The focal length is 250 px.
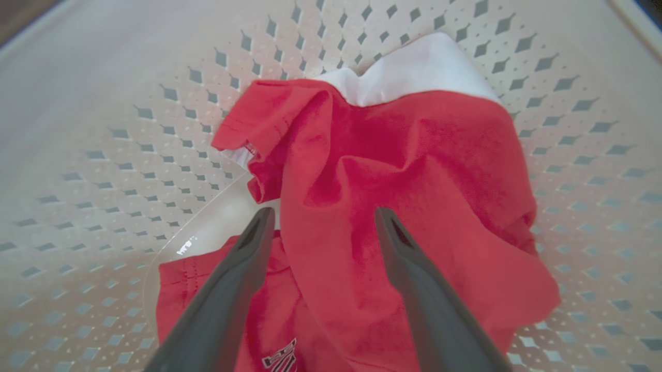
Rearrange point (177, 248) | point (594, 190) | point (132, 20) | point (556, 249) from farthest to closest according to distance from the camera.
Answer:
point (177, 248) > point (556, 249) > point (594, 190) > point (132, 20)

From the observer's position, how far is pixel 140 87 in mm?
100

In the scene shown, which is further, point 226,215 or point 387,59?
point 226,215

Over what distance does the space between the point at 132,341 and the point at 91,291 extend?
45 millimetres

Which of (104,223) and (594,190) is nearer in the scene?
(594,190)

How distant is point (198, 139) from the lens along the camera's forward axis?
5.88 inches

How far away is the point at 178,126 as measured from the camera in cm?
13.2

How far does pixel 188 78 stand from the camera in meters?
0.112

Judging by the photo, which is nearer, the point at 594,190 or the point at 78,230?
the point at 594,190

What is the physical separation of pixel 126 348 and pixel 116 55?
0.608 ft

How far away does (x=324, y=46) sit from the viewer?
0.137 meters

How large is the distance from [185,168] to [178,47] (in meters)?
0.086

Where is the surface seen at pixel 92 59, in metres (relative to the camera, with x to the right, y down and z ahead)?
(-0.081, -0.040, 0.081)

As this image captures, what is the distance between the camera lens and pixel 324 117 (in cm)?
12.7

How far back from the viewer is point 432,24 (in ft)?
0.376

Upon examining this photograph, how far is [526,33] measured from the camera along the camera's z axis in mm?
93

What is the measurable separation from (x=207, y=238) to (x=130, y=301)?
0.224 feet

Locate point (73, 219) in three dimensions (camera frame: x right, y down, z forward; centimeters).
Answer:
(-13.5, 2.2, 12.5)

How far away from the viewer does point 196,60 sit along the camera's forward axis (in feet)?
0.353

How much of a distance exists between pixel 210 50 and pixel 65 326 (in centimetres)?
17.3

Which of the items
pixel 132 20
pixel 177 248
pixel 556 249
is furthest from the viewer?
pixel 177 248

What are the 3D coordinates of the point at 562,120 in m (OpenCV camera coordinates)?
(0.097, -0.024, 0.101)

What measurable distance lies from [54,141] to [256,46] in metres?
0.091
